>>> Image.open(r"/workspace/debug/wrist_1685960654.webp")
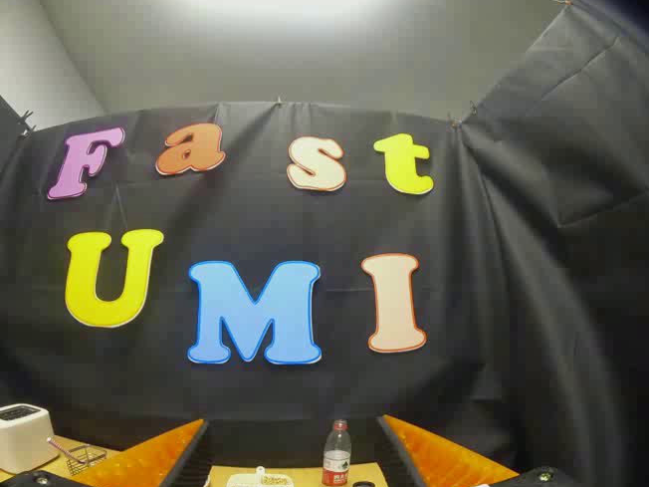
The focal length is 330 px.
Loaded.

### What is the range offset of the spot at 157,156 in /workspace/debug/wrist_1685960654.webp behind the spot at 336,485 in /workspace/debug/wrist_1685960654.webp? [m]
0.452

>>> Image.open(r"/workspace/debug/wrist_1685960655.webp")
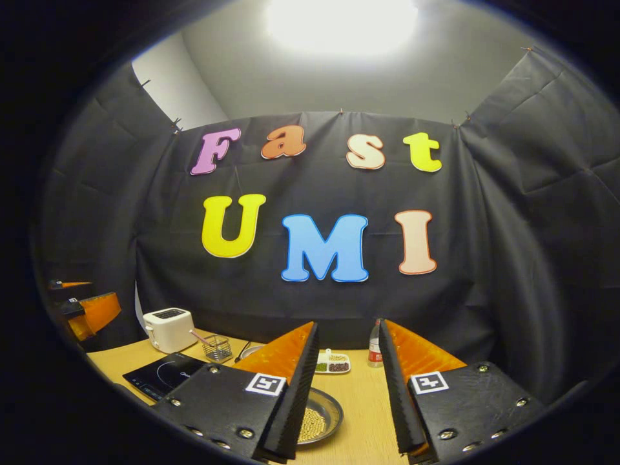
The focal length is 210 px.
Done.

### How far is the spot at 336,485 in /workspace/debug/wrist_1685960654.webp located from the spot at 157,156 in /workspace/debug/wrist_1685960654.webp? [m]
1.220

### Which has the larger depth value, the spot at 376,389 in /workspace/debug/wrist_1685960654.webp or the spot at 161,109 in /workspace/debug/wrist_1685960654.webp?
spot at 161,109 in /workspace/debug/wrist_1685960654.webp

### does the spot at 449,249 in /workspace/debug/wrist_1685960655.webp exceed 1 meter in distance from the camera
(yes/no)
No.

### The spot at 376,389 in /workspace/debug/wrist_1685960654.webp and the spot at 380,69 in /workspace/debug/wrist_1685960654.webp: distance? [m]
2.399

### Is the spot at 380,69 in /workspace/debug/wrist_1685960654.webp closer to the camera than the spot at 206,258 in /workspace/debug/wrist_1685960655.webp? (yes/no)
No.

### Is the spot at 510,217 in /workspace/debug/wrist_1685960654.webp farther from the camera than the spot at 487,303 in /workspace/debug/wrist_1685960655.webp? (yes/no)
Yes.

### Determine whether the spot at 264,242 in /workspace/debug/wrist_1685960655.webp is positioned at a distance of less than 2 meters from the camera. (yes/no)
Yes.

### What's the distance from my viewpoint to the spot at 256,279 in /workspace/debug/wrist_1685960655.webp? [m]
0.853

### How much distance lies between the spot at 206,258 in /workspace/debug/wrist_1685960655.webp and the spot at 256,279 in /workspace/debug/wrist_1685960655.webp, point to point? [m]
0.290

